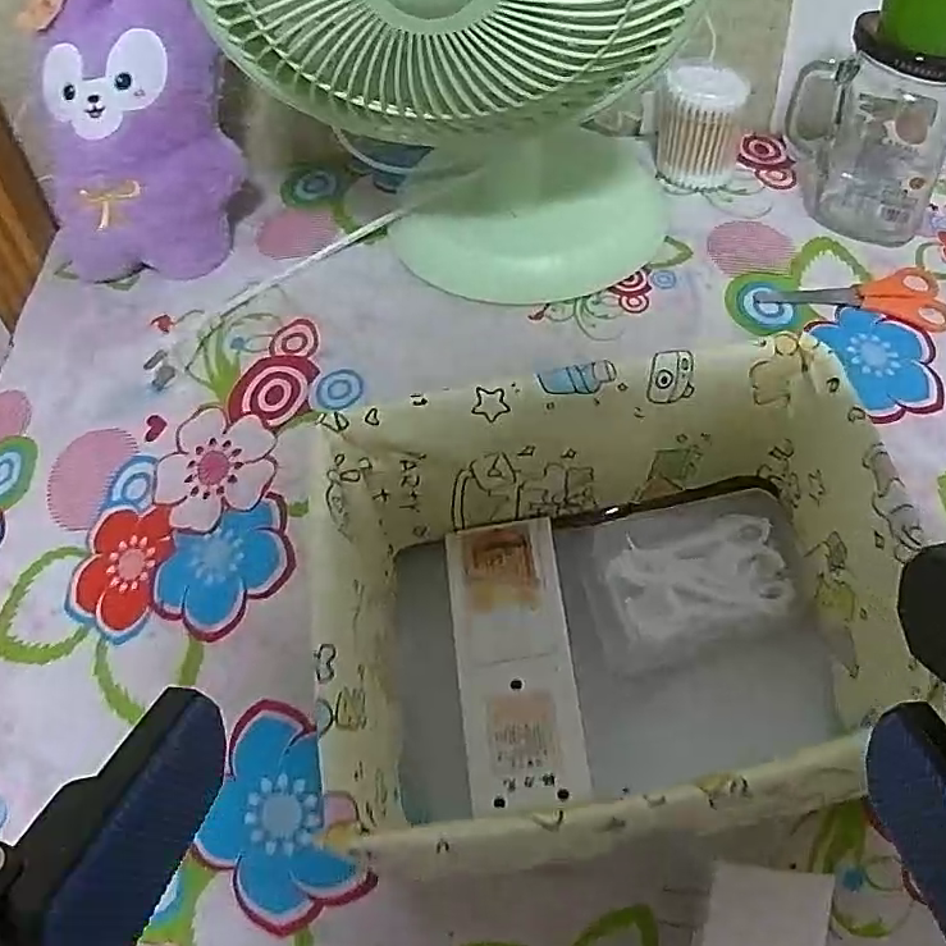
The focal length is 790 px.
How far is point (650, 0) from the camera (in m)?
0.262
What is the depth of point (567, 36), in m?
0.267
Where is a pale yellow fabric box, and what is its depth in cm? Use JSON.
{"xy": [595, 417], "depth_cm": 29.0}
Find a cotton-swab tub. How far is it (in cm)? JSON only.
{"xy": [699, 124], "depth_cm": 45.6}
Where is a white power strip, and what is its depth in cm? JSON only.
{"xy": [513, 666], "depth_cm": 28.8}
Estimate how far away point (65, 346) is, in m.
0.433
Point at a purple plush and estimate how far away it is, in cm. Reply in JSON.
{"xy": [126, 115], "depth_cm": 37.6}
